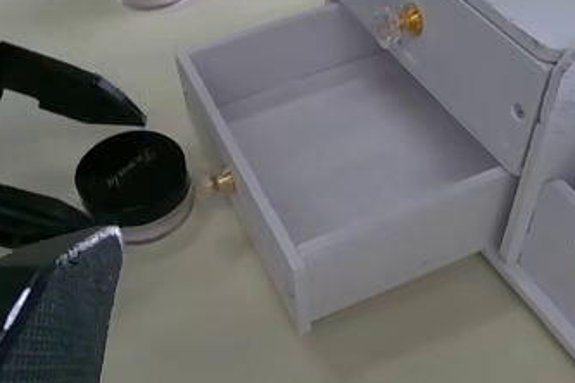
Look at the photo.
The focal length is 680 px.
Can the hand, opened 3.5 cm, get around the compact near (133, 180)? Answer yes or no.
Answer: no
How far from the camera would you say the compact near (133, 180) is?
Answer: 31.9 cm
